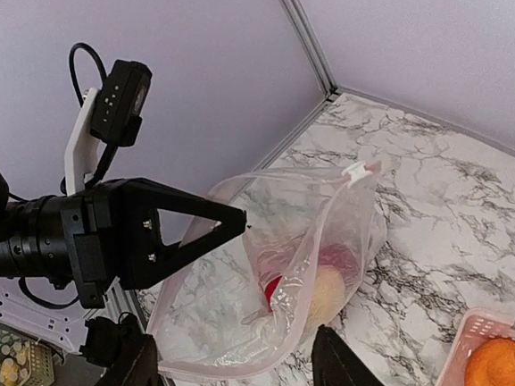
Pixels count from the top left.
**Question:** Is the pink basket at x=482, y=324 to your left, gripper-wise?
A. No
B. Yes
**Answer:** A

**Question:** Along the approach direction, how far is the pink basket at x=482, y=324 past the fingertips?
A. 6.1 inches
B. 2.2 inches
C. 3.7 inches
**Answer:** C

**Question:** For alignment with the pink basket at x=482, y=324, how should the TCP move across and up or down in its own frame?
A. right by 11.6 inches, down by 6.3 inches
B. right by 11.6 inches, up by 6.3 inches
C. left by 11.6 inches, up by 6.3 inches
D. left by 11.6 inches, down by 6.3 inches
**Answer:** A

